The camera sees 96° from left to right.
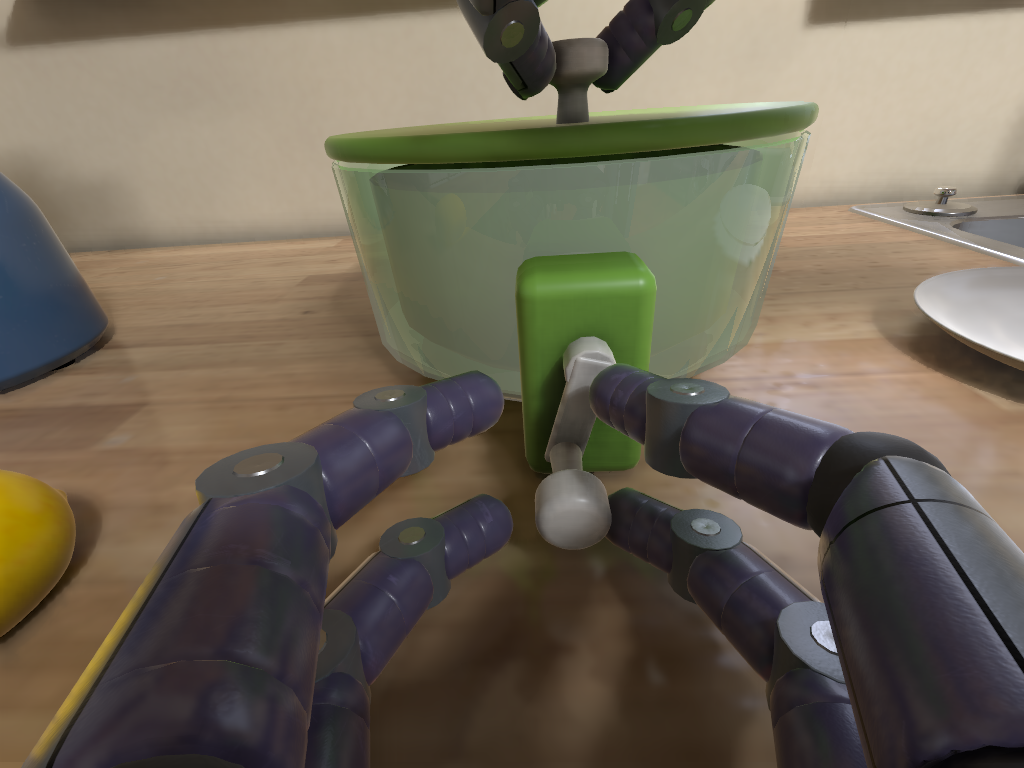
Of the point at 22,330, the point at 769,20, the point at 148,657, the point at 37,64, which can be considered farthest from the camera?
the point at 37,64

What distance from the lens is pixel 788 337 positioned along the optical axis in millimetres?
302

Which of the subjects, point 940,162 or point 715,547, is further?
point 940,162

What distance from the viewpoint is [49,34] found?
0.549 metres

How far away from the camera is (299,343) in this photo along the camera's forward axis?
344mm

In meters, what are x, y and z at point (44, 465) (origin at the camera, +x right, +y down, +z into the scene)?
(-0.236, 0.041, 0.234)

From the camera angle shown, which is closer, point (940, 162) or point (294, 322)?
point (294, 322)

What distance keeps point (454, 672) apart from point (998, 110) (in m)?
0.855

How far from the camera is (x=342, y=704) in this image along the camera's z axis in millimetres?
91

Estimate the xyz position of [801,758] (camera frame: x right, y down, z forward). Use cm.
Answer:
(4.8, 6.3, 7.8)

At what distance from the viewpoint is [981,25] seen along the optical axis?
0.524 m

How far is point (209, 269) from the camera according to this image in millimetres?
547

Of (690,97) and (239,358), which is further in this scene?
(690,97)

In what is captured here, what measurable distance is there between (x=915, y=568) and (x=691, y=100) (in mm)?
656

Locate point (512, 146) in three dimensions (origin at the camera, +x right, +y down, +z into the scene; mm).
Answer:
(0, -83, 163)

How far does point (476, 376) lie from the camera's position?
13.8cm

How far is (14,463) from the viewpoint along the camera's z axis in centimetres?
23.7

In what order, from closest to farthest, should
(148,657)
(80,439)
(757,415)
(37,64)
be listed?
(148,657) < (757,415) < (80,439) < (37,64)

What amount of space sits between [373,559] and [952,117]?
820mm

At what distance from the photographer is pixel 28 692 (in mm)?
137

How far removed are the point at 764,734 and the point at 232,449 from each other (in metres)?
0.243

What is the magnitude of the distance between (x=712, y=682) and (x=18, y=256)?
0.443 meters

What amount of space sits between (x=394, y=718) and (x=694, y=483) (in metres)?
0.137
